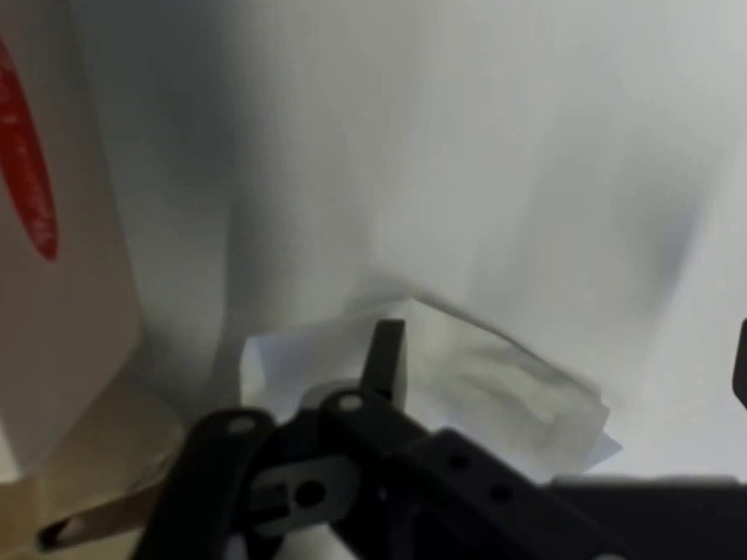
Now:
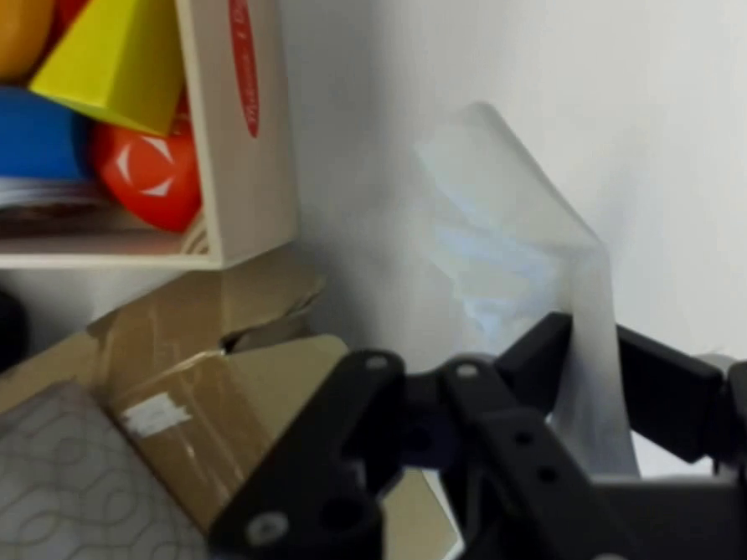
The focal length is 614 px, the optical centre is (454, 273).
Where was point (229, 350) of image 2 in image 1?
[50, 543]
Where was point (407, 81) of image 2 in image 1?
[279, 151]
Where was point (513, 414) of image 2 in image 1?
on the gripper
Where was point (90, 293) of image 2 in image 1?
out of view
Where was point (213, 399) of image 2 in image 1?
out of view
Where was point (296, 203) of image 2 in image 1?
[133, 304]
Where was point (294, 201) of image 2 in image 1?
[130, 302]
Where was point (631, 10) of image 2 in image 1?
[584, 72]
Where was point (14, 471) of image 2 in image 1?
out of view
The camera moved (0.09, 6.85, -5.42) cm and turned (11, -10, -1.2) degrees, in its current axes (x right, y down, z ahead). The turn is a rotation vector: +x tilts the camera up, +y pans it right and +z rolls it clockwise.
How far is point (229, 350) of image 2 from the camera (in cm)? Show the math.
In image 1: (50, 543)
Lens distortion: small
Corrected for the turn = (50, 543) rotated by (-11, 10, 1.2) degrees = (150, 655)
Disparity in y = 655 - 350 = 305 px
Pixels from centre = 655 - 273 = 382 px
Depth = (focal length * move down - pixels from centre * move ahead) / disparity = (614 * 6.85 - 382 * (-5.42)) / 305 = (4205.9 - (-2070.44)) / 305 = 6276.34 / 305 = 20.6 cm
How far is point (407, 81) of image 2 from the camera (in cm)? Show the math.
In image 1: (279, 151)
Lens distortion: small
Corrected for the turn = (279, 151) rotated by (-11, 10, 1.2) degrees = (394, 270)
Disparity in y = 270 - 81 = 189 px
Pixels from centre = 270 - 273 = -3 px
Depth = (focal length * move down - pixels from centre * move ahead) / disparity = (614 * 6.85 - (-3) * (-5.42)) / 189 = (4205.9 - 16.26) / 189 = 4189.64 / 189 = 22.2 cm
